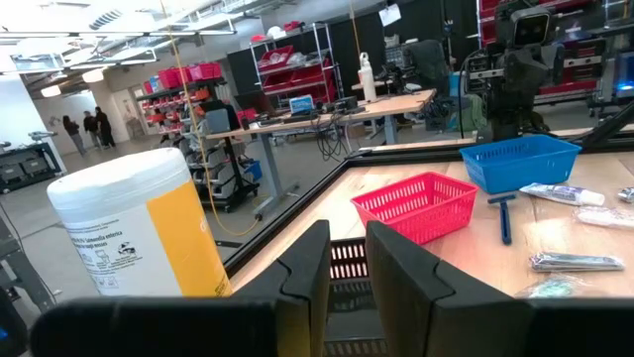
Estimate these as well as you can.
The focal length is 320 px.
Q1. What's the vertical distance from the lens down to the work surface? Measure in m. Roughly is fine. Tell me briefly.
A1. The camera is at 0.25 m.

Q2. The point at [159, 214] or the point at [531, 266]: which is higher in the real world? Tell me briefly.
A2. The point at [159, 214] is higher.

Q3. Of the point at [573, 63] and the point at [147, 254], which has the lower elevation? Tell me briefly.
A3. It's the point at [147, 254].

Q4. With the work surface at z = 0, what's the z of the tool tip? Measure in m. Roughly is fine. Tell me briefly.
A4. The drop is 0.19 m.

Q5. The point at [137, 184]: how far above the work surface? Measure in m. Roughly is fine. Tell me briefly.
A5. It's 0.20 m up.

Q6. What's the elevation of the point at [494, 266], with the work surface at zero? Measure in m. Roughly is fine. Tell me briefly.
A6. It's 0.00 m up.

